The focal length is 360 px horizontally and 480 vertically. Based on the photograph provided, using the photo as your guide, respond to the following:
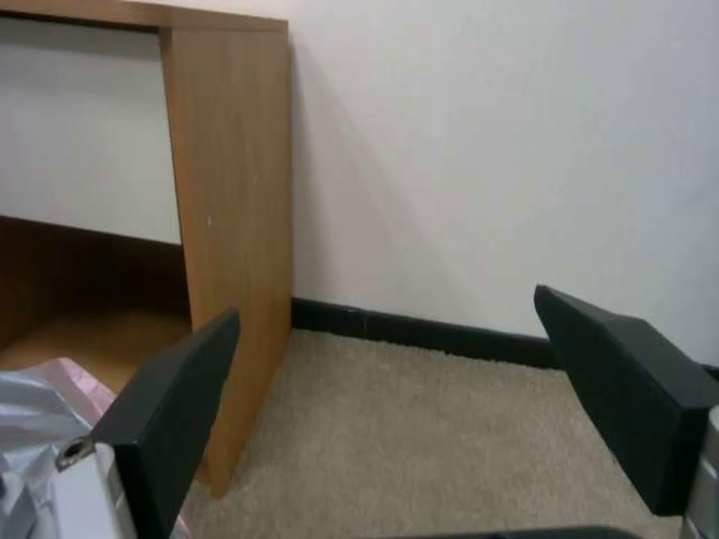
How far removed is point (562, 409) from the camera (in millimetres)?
683

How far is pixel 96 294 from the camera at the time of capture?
67.7 centimetres

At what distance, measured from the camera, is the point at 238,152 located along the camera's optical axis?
1.465ft

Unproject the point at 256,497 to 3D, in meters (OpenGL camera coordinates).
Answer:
(-0.144, -0.243, -0.519)

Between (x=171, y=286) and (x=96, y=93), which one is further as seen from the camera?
(x=171, y=286)

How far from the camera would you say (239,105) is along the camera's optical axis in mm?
434

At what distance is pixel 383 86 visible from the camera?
608 millimetres

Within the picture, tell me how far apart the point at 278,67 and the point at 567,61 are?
1.463 ft

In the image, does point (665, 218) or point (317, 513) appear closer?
point (317, 513)

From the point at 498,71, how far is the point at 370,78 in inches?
8.09

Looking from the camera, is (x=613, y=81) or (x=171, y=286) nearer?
(x=613, y=81)

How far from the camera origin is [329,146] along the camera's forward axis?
655 mm

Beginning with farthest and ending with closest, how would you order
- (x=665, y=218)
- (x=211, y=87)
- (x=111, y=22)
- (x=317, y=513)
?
(x=665, y=218), (x=317, y=513), (x=211, y=87), (x=111, y=22)

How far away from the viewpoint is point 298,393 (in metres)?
0.666

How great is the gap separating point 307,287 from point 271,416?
0.218 m

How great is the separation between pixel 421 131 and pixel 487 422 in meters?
0.403

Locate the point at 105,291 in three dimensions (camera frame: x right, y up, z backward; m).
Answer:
(-0.476, -0.029, -0.687)

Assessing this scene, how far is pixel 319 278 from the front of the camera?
75.3cm

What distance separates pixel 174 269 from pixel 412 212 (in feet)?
1.582

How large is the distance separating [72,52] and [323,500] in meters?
0.486

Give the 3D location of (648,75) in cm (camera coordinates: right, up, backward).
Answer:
(44.7, 22.5, -55.2)

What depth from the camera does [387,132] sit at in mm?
633

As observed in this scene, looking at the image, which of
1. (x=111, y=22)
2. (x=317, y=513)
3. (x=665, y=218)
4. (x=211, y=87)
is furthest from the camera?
(x=665, y=218)
